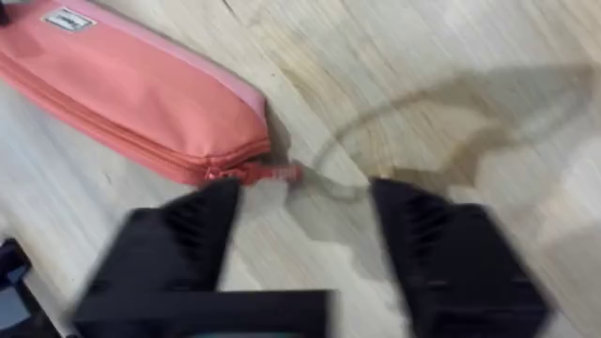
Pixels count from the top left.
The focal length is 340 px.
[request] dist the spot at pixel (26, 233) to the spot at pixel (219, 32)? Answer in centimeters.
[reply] Approximately 36.3 centimetres.
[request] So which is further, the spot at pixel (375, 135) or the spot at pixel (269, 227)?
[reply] The spot at pixel (269, 227).
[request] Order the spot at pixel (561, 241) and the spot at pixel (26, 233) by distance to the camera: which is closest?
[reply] The spot at pixel (561, 241).
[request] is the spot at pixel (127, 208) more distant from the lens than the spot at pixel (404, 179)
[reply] Yes.
